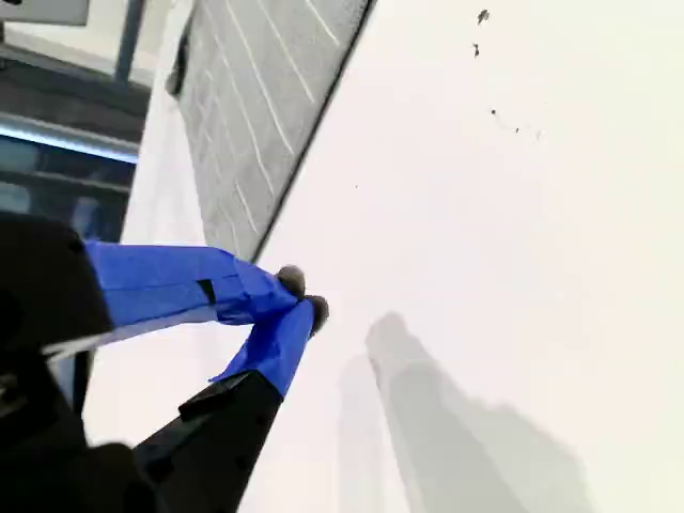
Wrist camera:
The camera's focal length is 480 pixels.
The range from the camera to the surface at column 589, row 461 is 9.2 cm.
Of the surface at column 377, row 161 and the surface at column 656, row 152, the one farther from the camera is the surface at column 377, row 161.
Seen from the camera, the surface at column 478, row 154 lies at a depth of 12.8 cm.
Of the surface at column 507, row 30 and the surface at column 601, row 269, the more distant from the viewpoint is the surface at column 507, row 30.
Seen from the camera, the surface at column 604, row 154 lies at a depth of 9.9 cm.
